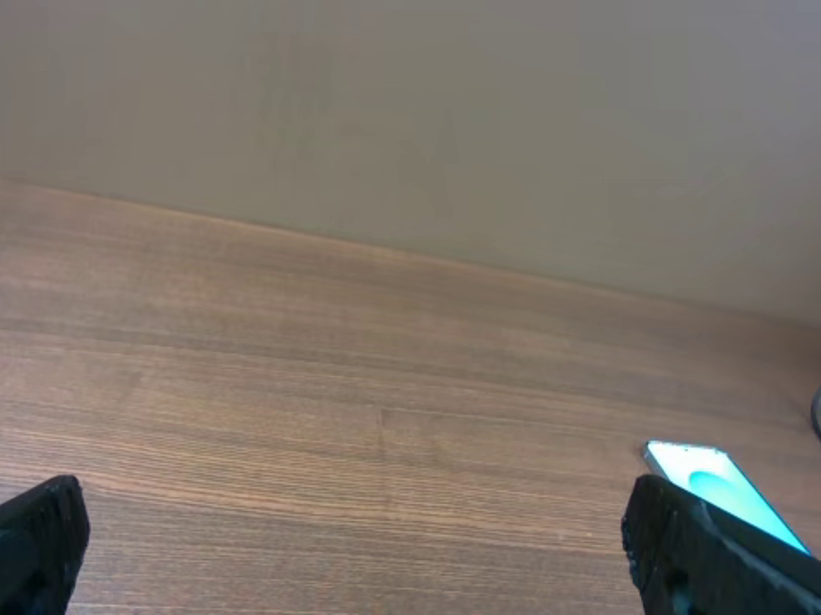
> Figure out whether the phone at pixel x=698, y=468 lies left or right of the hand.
Right.
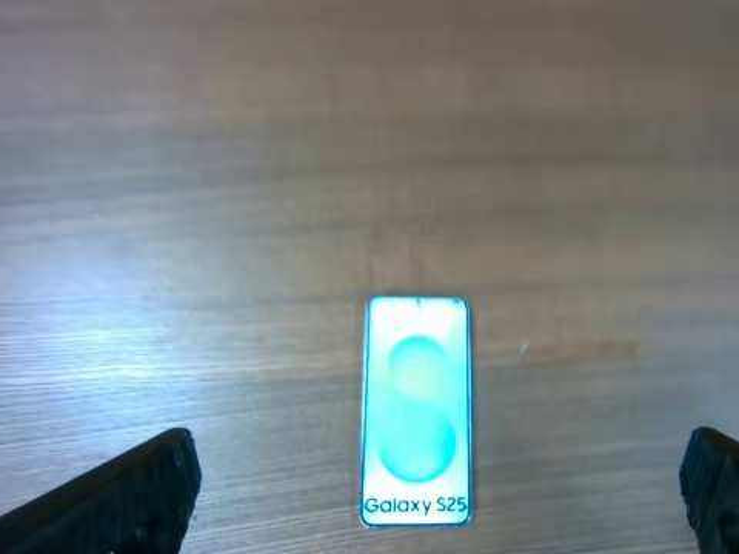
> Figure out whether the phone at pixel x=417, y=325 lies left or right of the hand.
Left.
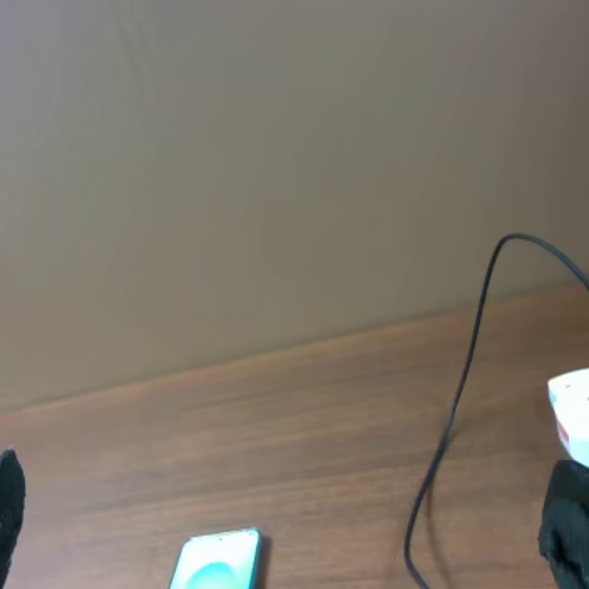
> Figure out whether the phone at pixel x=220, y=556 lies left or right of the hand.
Left.
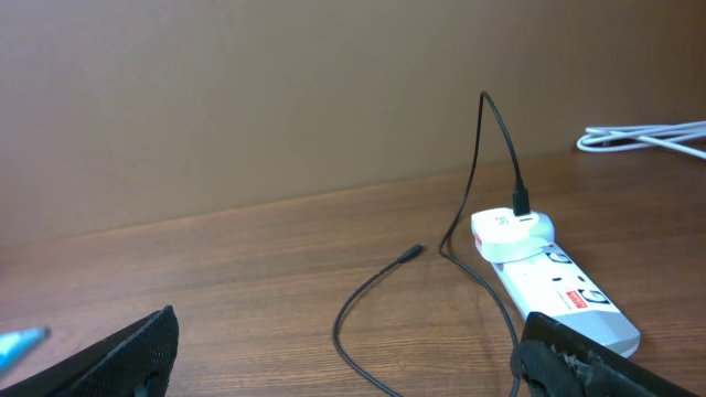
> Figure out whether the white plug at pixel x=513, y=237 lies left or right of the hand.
Right.
